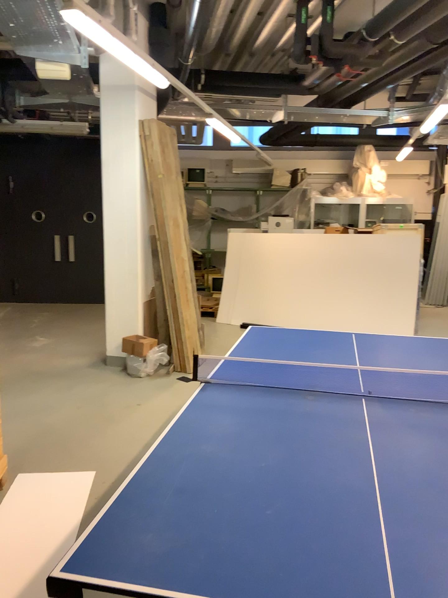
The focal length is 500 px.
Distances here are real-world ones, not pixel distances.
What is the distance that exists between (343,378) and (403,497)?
0.88 meters

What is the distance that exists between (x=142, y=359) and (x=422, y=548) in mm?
3892

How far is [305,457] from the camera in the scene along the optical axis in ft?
5.48

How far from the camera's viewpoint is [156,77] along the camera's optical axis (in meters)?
4.11

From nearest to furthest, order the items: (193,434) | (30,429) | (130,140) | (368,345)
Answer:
(193,434)
(368,345)
(30,429)
(130,140)

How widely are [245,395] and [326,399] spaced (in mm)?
363

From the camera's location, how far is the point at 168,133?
4938mm

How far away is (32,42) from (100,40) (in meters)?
0.89

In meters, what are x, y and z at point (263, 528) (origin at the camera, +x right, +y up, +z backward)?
(0.10, -0.61, -1.28)

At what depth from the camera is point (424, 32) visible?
3744 millimetres

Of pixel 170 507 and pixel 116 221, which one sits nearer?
pixel 170 507

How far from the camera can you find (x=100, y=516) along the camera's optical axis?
53.8 inches

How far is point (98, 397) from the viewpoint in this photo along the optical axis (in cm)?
430

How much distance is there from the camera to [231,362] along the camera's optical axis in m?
2.63

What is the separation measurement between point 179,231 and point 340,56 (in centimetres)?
210

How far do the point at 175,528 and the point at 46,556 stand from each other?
1.29 meters

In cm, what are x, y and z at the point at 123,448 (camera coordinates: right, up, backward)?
(-67, -105, -337)

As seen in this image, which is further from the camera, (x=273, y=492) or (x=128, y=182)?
(x=128, y=182)

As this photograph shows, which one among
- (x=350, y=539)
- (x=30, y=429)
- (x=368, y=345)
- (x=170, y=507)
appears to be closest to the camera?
(x=350, y=539)

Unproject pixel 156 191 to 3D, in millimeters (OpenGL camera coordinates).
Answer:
(-656, 991, -4895)

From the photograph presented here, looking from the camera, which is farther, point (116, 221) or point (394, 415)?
point (116, 221)

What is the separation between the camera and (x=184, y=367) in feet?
16.2

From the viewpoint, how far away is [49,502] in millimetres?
2688
